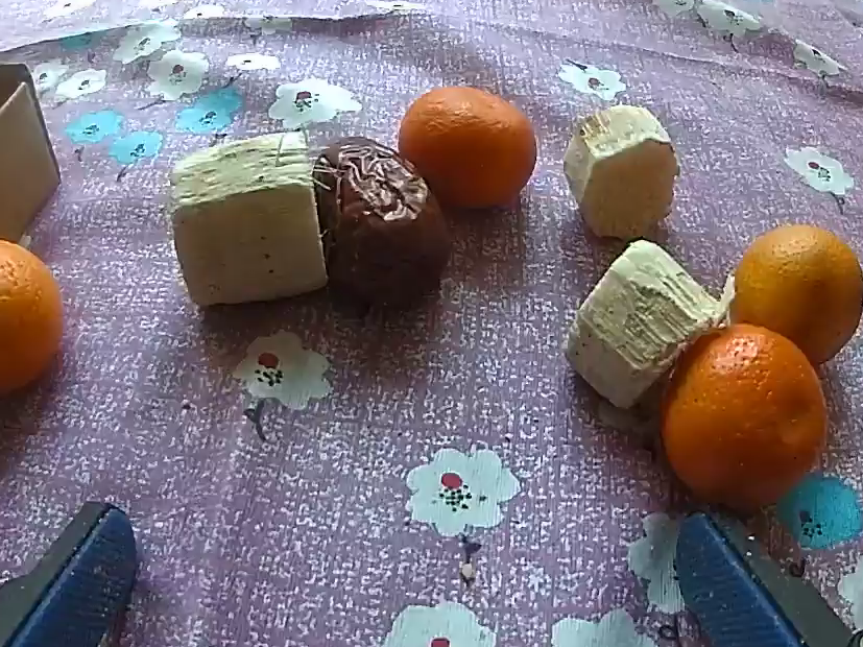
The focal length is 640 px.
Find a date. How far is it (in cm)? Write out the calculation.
Location: (381, 235)
Edges: (321, 231), (440, 209)
Span in the image = √((440 − 321)² + (231 − 209)²) = 121 px
Actual span ≈ 2.5 cm
Distance = focal length × actual span / span in the image = 640 × 2.5 / 121 = 13.2 cm
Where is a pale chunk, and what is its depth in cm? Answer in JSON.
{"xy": [247, 219], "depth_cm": 12.4}
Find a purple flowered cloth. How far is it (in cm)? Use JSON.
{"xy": [368, 440], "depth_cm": 12.4}
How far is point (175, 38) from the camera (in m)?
0.209
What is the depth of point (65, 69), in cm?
21.2
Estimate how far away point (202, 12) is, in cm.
23.6
